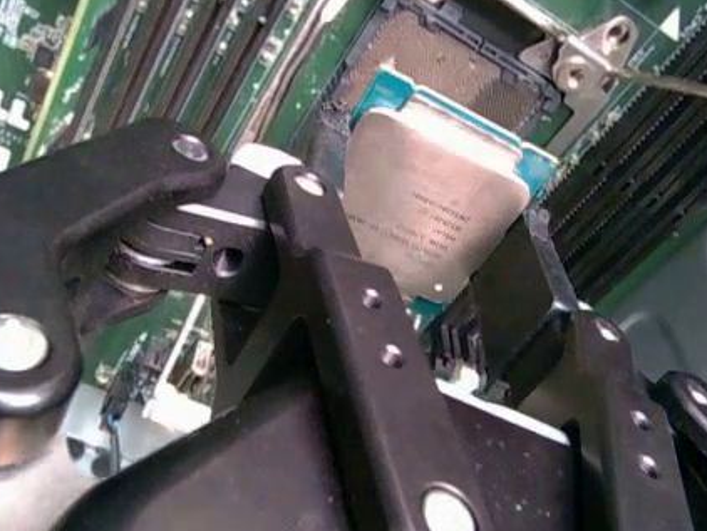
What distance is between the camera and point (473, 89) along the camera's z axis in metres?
0.163

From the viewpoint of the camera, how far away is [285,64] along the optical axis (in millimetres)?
160

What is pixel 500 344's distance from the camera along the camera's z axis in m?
0.135

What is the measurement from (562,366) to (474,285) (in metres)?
0.045

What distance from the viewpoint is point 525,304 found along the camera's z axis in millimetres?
133

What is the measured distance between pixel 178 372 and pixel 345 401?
0.532ft

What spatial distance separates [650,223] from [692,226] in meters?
0.016

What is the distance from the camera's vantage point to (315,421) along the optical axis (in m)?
0.072

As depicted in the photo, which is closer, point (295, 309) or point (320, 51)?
point (295, 309)

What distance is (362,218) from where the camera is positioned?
0.148m

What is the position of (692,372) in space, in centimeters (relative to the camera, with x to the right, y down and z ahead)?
(9.2, 2.9, 17.8)

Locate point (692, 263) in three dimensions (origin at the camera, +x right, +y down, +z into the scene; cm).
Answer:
(10.0, 0.0, 19.2)

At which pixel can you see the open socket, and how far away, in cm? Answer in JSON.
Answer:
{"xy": [458, 66], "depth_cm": 15.9}

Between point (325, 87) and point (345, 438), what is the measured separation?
113 millimetres

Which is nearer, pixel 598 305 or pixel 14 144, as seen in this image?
pixel 14 144

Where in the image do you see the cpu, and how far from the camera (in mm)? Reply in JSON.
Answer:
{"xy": [441, 205], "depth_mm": 146}

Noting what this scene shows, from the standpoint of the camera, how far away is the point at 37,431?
6.0 cm

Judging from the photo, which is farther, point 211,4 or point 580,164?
point 580,164

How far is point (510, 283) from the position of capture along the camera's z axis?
0.141 meters
